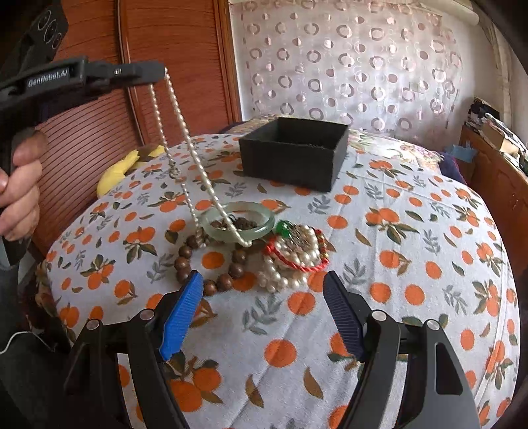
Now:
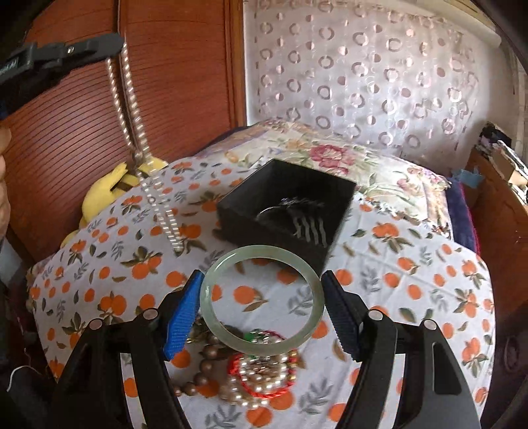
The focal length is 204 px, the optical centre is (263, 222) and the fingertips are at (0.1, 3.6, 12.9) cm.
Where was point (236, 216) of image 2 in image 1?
[257, 144]
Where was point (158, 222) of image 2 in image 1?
[181, 175]
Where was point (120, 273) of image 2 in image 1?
[148, 212]
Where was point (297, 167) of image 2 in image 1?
[299, 121]
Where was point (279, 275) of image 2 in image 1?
[296, 191]
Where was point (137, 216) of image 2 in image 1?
[159, 175]
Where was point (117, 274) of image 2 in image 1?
[145, 214]
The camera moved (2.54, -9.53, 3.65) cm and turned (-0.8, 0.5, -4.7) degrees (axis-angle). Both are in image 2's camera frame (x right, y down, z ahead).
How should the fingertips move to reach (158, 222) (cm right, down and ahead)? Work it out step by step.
In image 1: (181, 175)
Lens distortion: too large to triangulate
Depth by eye: about 27.6 cm
Right of the camera: about -15.7 cm
Down from the camera: about 0.0 cm
From the fingertips = (right, down, depth) - fingertips = (-15.7, 0.0, 27.6) - (0.1, 3.6, 12.9) = (-15.8, -3.6, 14.7) cm
Is that point where the fingertips would close? no
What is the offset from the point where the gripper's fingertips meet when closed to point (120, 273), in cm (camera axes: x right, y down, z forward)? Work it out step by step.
In image 1: (148, 212)
Lens distortion: too large to triangulate
Depth by eye: about 20.9 cm
Right of the camera: about -18.3 cm
Down from the camera: about 6.5 cm
From the fingertips = (right, down, depth) - fingertips = (-18.3, 6.5, 20.9) - (0.1, 3.6, 12.9) = (-18.4, 2.9, 8.0) cm
Is that point where the fingertips would close? no
